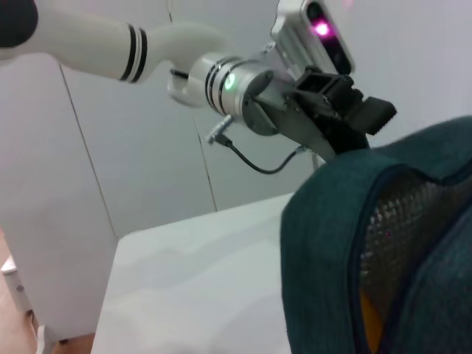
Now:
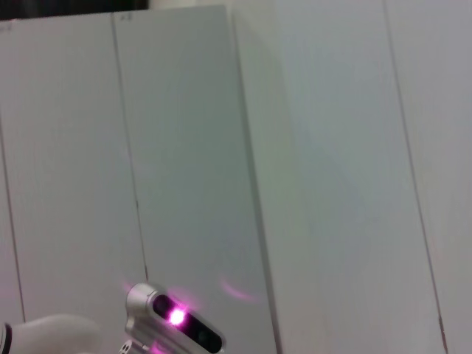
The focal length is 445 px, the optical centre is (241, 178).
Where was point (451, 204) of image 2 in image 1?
out of view
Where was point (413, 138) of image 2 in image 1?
out of view
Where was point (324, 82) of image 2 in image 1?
out of view
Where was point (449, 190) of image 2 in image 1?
out of view
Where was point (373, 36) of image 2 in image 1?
out of view
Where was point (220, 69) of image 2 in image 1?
out of view
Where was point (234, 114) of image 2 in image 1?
out of view
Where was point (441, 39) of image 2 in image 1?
out of view
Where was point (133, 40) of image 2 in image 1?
out of view
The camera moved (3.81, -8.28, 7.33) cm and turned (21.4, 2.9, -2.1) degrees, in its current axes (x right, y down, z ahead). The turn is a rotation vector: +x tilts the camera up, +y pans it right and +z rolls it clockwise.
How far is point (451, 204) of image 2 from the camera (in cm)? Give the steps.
Same point in image 1: out of view, so can't triangulate
Depth by eye ~ 52.4 cm
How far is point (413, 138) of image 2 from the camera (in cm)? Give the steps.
Same point in image 1: out of view, so can't triangulate
Depth by eye ~ 56.9 cm
